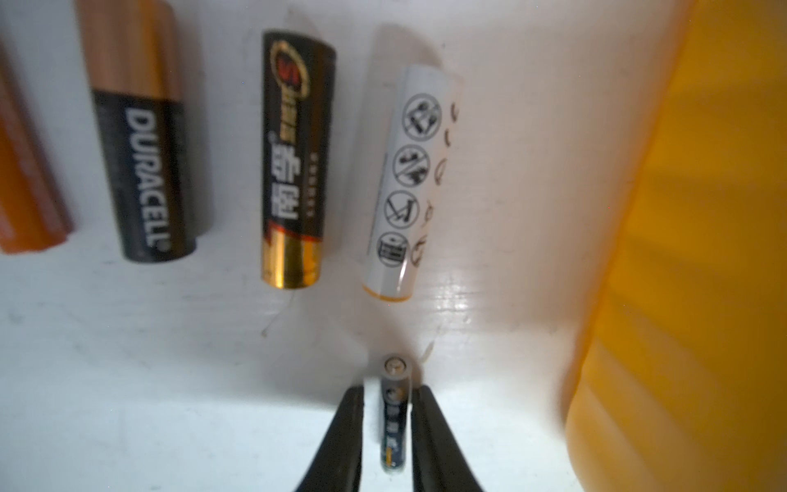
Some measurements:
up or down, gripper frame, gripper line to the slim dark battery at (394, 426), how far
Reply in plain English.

In the gripper frame, the vertical correction needed to align with the slim dark battery at (394, 426) is 1 millimeter down.

